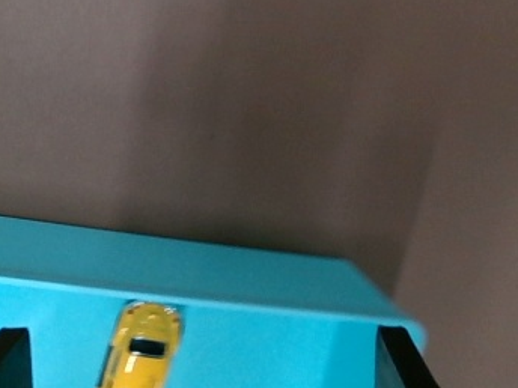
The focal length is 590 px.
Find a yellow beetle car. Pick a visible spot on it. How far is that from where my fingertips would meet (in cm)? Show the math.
Where the fingertips would meet: at (204, 338), depth ~ 16.4 cm
Yellow beetle car: at (148, 333), depth ~ 40.0 cm
Forward = object depth - fingertip depth = 40.0 - 16.4 = 23.6 cm
Right of the fingertips ~ -5.3 cm
Down from the fingertips ~ 8.6 cm
Distance = sqrt(forward**2 + right**2 + down**2) = sqrt(23.6**2 + (-5.3)**2 + 8.6**2) = 25.7 cm
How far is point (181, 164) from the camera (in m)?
0.403
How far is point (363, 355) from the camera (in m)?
0.409
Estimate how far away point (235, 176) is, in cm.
41.0
